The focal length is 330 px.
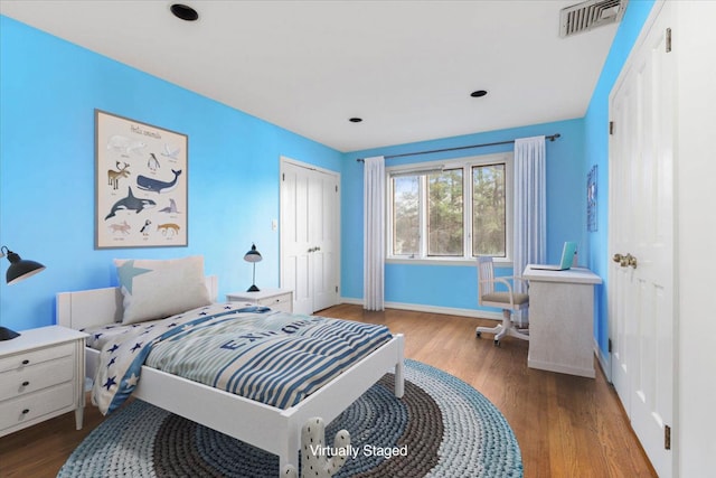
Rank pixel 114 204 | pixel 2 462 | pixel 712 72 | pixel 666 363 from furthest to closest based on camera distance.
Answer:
pixel 114 204
pixel 2 462
pixel 666 363
pixel 712 72

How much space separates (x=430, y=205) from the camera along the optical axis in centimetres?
498

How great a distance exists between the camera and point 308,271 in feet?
15.7

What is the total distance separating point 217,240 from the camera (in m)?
3.38

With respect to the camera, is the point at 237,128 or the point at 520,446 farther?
the point at 237,128

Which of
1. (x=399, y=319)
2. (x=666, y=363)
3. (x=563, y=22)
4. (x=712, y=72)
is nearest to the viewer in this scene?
(x=712, y=72)

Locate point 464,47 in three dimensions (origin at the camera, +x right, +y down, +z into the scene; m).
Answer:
(0.79, -1.41, 2.45)

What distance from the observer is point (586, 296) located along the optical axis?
2676 millimetres

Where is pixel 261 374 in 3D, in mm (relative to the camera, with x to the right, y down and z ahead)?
(-427, 597, 1464)

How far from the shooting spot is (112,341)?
202 cm

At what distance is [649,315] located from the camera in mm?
1643

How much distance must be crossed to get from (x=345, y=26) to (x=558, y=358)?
302 centimetres

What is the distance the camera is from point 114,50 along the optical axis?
247 centimetres

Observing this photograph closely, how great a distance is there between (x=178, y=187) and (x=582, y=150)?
176 inches

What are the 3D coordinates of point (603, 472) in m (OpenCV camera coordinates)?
(1.15, 1.09, 1.55)

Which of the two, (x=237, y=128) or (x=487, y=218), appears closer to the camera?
(x=237, y=128)

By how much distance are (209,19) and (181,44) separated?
41cm

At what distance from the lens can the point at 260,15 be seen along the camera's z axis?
82.5 inches

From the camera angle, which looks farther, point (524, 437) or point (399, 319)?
point (399, 319)

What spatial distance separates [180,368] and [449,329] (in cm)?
308

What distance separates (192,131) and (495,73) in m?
2.80

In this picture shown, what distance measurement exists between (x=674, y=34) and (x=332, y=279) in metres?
4.59

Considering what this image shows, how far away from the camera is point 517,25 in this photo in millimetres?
2207
